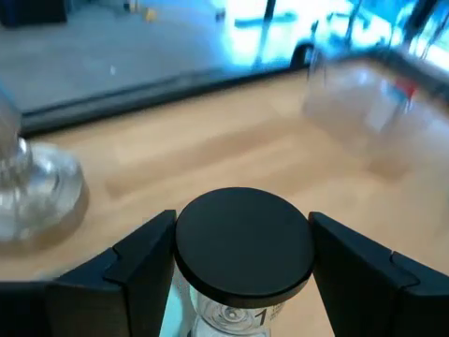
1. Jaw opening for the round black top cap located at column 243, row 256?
I'd say 0.042 m.
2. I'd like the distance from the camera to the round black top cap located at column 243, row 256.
0.090 m from the camera.
